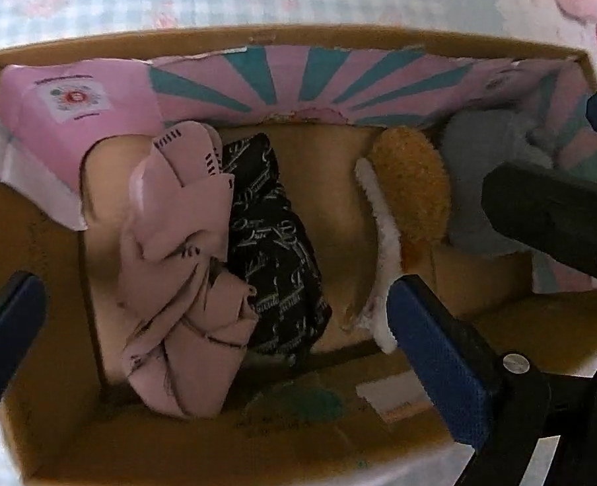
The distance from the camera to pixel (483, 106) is 0.23 meters.
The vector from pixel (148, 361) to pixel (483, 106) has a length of 0.24 meters.
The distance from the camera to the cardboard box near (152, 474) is 0.14 meters.
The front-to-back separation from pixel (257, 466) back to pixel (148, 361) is 0.04 meters.
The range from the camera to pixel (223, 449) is 0.16 meters.
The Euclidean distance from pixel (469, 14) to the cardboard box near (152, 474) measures 0.37 meters.
